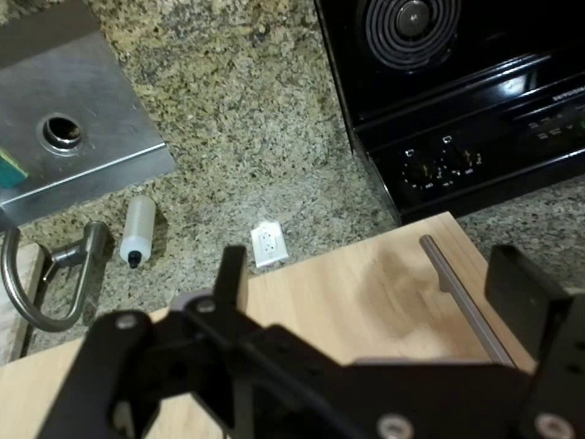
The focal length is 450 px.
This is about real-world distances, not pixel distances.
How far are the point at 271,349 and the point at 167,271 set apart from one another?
93.2 centimetres

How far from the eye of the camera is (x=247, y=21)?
2.837 ft

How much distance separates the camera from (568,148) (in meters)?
0.782

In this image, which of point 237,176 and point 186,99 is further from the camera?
point 237,176

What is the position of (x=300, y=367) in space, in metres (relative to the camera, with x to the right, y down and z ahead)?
(0.001, 0.028, 0.086)

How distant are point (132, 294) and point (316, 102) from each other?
1.902ft

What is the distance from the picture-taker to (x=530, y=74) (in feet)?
3.079

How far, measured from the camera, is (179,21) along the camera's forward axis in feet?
2.765

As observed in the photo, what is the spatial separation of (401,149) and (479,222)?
19.8 centimetres

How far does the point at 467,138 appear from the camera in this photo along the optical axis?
0.840 metres

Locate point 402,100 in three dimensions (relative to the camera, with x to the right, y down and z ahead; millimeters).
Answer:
(236, -257, 965)

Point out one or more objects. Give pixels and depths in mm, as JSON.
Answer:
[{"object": "door", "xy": [321, 292], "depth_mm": 419}]

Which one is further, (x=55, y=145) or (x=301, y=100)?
(x=55, y=145)

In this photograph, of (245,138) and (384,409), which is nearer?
(384,409)

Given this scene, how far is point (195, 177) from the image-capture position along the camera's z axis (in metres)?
1.052

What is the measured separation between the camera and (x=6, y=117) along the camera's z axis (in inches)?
41.55

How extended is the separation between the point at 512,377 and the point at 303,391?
4.6 cm

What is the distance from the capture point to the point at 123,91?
1.062m
